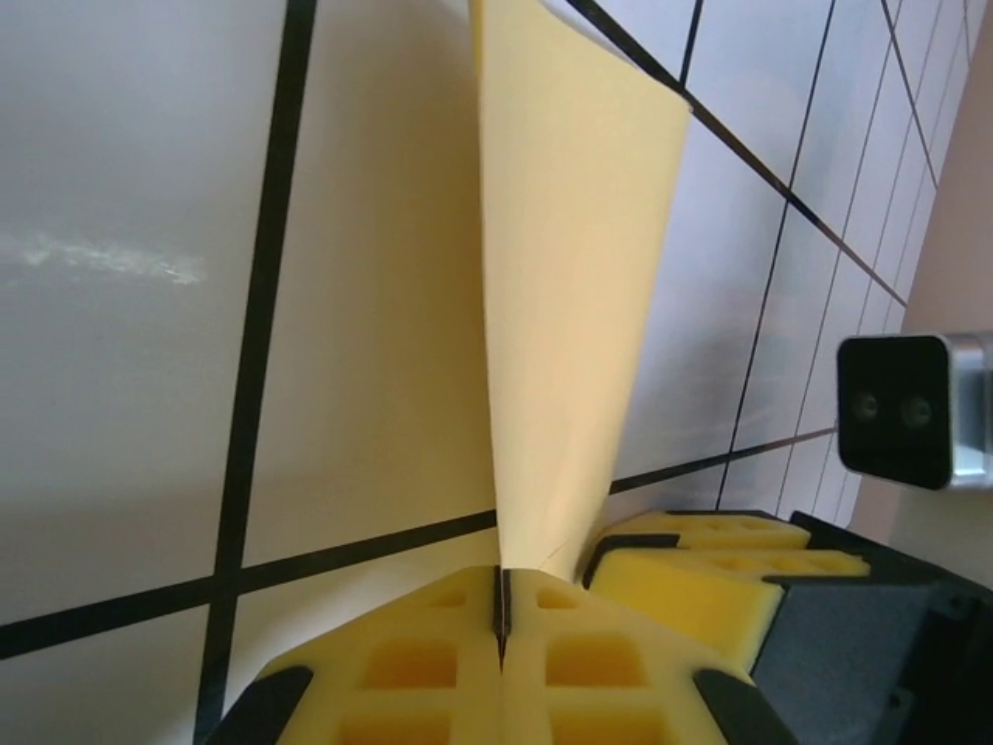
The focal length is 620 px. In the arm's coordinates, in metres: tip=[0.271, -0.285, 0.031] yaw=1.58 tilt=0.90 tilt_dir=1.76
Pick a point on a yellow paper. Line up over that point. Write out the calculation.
Yellow paper: at (584, 135)
Where the gripper would land: (404, 547)
Gap right in the picture ≈ 0.041 m
Gap up in the picture ≈ 0.069 m
Picture right, in the arm's axes = (cos(yaw), sin(yaw)) = (cos(1.58), sin(1.58)) = (-0.009, 1.000)
Picture up, in the arm's axes = (-sin(yaw), cos(yaw)) = (-1.000, -0.009)
Move = gap right × picture right + gap up × picture up = 0.041 × (-0.009, 1.000) + 0.069 × (-1.000, -0.009) = (-0.069, 0.040) m
New position = tip + move = (0.271, -0.285) + (-0.069, 0.040) = (0.202, -0.245) m
Length of the move = √((-0.069)² + 0.040²) = 0.080 m
Lined up before moving (within 0.02 m)? 0.080 ≥ 0.02, so no
